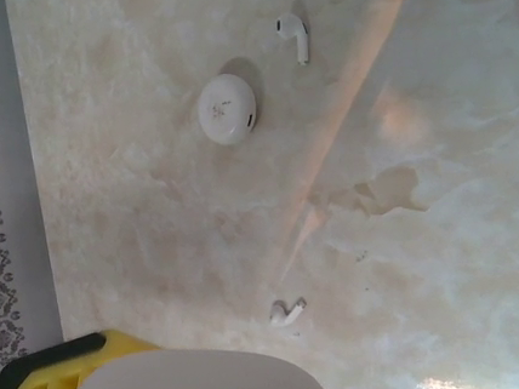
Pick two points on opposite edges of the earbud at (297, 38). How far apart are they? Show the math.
Real span ~ 3.0 cm
Endpoints: (282, 16), (308, 53)
Span in the image = sqrt((308 - 282)**2 + (53 - 16)**2) = 45 px
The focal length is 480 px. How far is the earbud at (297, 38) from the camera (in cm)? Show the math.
Depth = focal length * real span / span in the image = 480 * 3.0 / 45 = 32.0 cm
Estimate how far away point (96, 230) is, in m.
0.561
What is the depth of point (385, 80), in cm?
26.8
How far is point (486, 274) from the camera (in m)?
0.247
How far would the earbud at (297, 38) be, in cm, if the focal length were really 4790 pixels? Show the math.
Depth = focal length * real span / span in the image = 4790 * 3.0 / 45 = 319.3 cm
